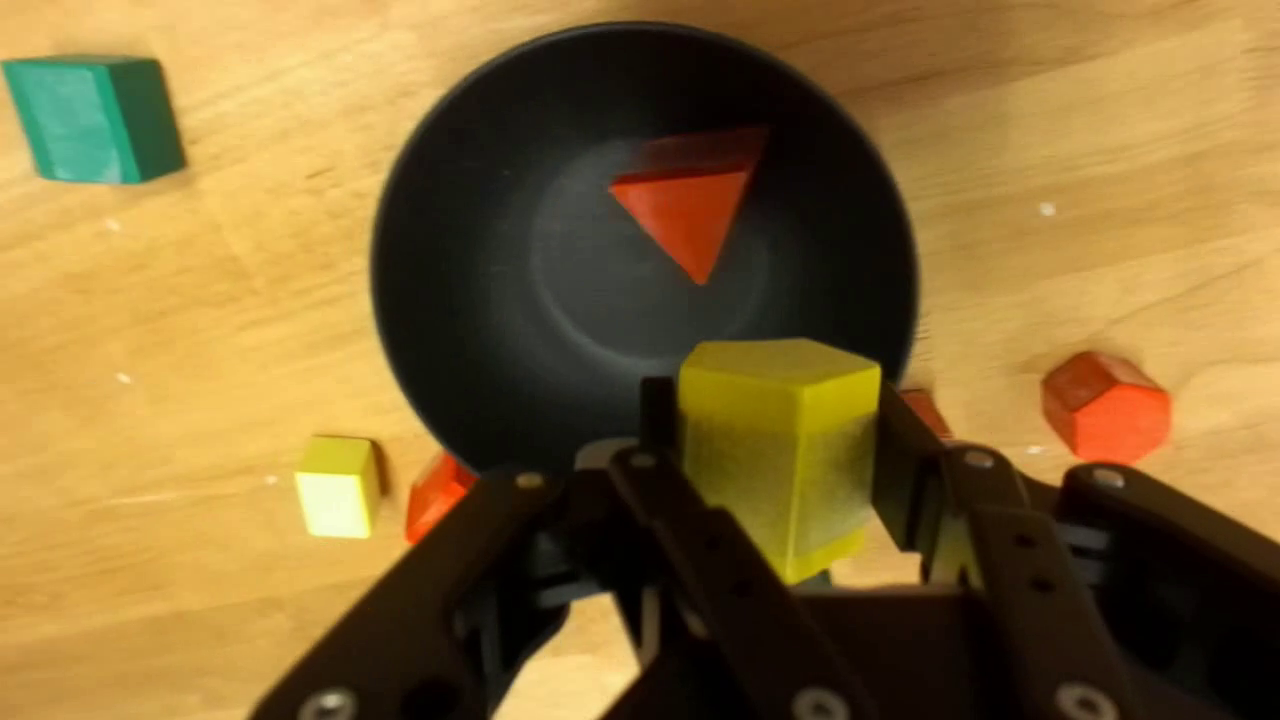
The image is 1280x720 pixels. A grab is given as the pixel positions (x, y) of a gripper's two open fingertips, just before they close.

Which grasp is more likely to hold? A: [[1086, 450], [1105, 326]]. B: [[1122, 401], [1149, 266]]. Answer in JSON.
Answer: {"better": "A", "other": "finger_hits_object"}

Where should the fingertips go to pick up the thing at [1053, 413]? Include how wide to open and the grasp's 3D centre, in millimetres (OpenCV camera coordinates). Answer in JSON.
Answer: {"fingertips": [[1024, 440], [1158, 343]], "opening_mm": 61, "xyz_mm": [179, 12, 295]}

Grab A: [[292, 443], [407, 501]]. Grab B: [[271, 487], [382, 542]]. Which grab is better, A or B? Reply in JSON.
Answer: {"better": "A", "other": "slips"}

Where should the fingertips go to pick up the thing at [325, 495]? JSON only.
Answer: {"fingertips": [[318, 398], [379, 542]]}

